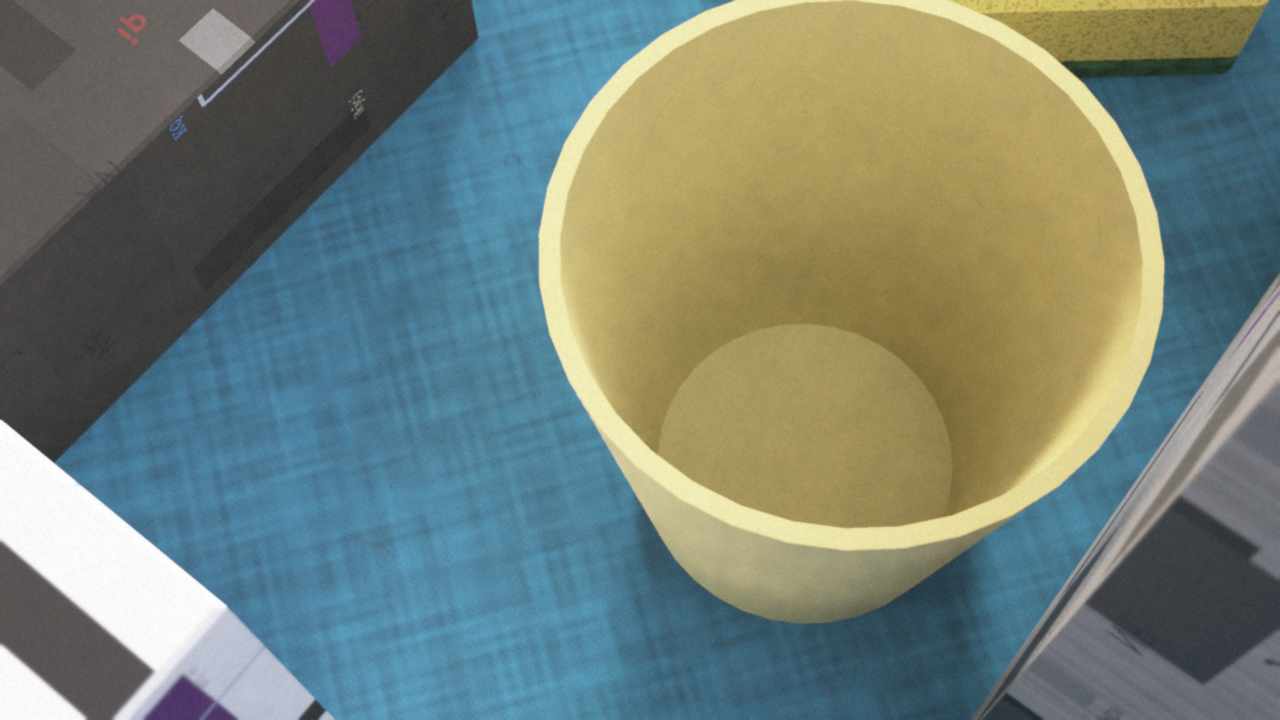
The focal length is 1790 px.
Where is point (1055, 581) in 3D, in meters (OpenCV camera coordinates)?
(0.079, 0.042, 0.340)

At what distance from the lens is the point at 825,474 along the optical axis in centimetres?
34.4

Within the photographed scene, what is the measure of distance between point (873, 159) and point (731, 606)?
0.090m

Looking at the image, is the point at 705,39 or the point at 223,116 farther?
the point at 223,116

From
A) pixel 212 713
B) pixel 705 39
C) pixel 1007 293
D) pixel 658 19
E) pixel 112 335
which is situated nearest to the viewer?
pixel 212 713

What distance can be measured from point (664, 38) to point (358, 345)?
11.7 centimetres

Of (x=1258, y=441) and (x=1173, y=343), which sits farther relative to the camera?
(x=1173, y=343)

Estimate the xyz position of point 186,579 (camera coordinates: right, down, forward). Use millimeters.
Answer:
(-45, 22, 180)

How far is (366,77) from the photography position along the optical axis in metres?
0.356

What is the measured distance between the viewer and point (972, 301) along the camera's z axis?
0.319m

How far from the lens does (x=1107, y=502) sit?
345 mm

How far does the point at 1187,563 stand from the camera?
0.175m

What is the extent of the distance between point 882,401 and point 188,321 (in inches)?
5.48

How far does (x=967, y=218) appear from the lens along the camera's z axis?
30.6 centimetres

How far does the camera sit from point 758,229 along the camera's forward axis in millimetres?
324

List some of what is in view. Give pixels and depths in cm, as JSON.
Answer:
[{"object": "cup", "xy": [846, 290], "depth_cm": 34.3}]

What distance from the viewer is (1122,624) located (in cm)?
20.0

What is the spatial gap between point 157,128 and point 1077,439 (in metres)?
0.164
